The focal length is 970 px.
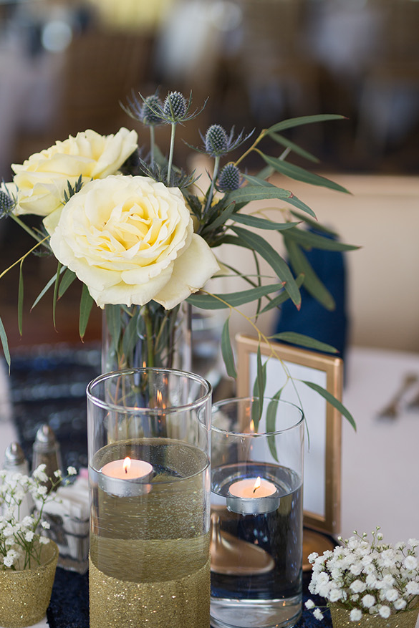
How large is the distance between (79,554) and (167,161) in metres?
0.39

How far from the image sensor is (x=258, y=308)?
2.82 ft

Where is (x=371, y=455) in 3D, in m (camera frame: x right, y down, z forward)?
(0.20, 0.17, 1.19)

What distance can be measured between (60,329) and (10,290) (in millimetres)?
292

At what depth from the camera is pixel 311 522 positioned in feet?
3.32

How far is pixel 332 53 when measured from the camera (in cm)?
632

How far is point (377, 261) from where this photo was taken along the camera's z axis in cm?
172

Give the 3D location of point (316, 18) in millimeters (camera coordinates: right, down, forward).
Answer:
(721, -1983, 6457)

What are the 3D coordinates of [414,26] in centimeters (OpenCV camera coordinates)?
(121, -170, 571)

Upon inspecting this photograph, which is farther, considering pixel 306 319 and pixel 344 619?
pixel 306 319

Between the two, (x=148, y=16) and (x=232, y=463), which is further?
(x=148, y=16)

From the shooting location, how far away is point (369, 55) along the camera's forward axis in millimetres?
6181

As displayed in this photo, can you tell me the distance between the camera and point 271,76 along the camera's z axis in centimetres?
595

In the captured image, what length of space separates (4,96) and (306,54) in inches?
118

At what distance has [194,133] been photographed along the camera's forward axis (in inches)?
165

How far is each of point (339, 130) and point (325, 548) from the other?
5.76 m

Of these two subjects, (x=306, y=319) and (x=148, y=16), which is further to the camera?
(x=148, y=16)

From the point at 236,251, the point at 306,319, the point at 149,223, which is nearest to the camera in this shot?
the point at 149,223

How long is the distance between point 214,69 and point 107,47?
2150 mm

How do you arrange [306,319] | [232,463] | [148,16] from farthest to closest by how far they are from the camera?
1. [148,16]
2. [306,319]
3. [232,463]

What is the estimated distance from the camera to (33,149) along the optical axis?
401cm

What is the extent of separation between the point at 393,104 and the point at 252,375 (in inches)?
220

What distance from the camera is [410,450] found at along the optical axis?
121 cm
